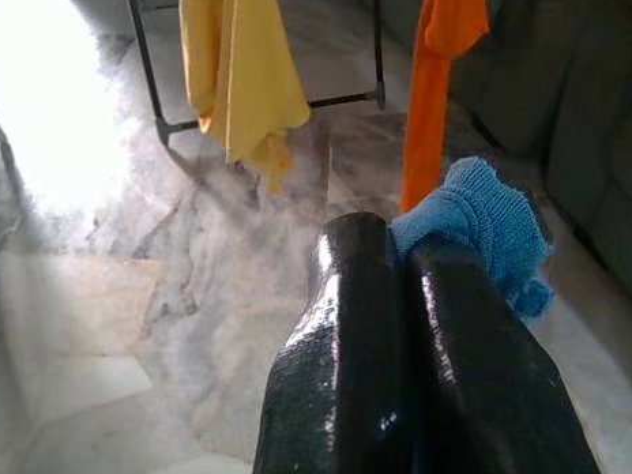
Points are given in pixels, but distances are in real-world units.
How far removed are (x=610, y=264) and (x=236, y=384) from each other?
2.296 ft

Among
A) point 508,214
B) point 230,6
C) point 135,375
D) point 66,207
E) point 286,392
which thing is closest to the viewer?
point 286,392

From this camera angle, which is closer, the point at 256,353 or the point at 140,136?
the point at 256,353

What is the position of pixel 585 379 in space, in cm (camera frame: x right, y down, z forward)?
(44.3, 23.5, 89.3)

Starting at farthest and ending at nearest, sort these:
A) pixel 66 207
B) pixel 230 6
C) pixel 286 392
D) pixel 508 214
pixel 66 207, pixel 230 6, pixel 508 214, pixel 286 392

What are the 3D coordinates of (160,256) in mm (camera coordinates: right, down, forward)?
(-292, 36, 1069)

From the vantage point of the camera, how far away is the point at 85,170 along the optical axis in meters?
1.235

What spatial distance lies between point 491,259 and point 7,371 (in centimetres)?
99.7

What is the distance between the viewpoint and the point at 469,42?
71.4 cm

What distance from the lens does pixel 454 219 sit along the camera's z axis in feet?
0.291

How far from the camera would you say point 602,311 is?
0.982 m

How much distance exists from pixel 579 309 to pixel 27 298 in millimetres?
980

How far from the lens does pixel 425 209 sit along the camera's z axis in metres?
0.093

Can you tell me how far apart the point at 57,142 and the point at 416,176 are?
0.845 metres

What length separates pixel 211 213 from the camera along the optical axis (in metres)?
1.150

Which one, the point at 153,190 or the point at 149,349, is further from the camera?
the point at 153,190

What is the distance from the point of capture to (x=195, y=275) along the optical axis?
1.039m

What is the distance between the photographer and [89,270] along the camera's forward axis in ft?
3.440

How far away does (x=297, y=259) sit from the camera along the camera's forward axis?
106.8cm

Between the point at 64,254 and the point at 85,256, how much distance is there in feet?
0.131

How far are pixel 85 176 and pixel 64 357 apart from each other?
1.458 feet

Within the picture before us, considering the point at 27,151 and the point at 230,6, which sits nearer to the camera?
the point at 230,6

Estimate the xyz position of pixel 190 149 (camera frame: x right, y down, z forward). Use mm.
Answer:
(-288, -202, 1288)
